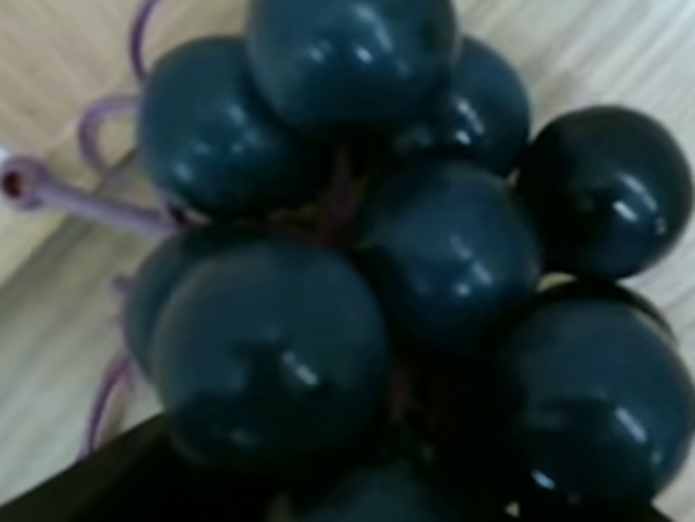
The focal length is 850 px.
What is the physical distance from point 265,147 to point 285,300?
0.64 inches

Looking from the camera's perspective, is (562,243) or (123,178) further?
(123,178)

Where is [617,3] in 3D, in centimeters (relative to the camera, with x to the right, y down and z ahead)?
(3.9, -3.8, 11.8)

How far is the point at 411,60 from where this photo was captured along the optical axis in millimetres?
76

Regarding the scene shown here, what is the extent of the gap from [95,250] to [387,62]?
68mm

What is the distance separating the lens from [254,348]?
3.04 inches

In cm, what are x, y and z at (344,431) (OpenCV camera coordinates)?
(0.0, 1.6, 8.0)

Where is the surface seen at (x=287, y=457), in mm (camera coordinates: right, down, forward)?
(-5, 18, 80)

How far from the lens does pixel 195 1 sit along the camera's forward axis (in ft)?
0.363

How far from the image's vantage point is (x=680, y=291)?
125 mm

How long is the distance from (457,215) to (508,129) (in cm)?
1.5

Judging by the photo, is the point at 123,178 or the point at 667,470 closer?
the point at 667,470

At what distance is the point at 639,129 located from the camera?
88 mm

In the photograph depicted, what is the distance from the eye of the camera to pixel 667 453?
0.081 meters

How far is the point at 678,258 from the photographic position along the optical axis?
0.124 metres

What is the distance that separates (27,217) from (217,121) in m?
0.044

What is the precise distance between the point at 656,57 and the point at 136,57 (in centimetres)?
7.8

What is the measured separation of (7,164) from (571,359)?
0.257ft

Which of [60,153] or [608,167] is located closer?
[608,167]

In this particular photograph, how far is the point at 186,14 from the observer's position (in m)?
0.111

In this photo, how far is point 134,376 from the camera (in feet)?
0.439
